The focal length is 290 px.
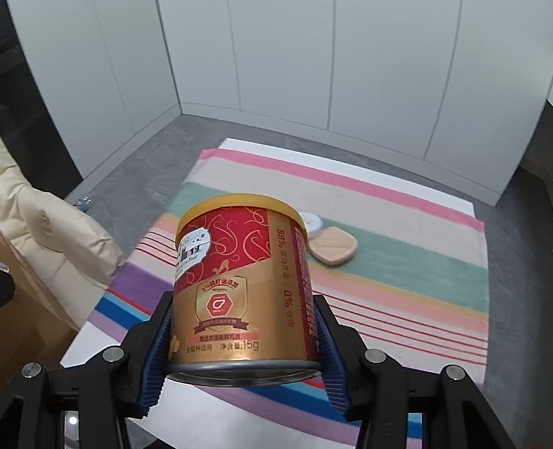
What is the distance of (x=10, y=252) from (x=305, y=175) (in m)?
0.527

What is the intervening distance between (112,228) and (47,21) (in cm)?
91.5

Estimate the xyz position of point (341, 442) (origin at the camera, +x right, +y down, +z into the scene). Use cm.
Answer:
(8.2, 24.2, 24.9)

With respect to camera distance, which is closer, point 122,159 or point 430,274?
point 430,274

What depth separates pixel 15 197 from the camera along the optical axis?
42.3 cm

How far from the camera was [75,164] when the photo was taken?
103.7 centimetres

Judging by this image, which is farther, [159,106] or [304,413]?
[159,106]

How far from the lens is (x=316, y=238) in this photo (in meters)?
0.411

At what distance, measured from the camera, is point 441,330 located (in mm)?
331

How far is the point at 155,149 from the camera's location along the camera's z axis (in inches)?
53.32

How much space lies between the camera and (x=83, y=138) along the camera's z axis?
1031 mm

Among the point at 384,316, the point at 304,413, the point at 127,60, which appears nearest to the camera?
the point at 304,413

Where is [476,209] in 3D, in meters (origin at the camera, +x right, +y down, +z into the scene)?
(0.929, -0.070, 1.093)

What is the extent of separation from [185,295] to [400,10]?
3.681 ft

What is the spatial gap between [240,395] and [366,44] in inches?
44.86

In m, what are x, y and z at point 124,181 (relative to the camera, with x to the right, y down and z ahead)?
(-0.708, -0.205, 1.205)

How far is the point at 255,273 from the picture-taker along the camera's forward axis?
87 mm

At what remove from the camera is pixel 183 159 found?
1.290 metres

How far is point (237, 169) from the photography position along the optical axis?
53.1cm

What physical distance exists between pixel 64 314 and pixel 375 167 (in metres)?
1.258

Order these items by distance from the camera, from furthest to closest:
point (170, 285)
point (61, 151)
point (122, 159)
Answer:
point (122, 159), point (61, 151), point (170, 285)

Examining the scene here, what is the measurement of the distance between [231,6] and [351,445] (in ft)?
4.651

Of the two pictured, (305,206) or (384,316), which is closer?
(384,316)
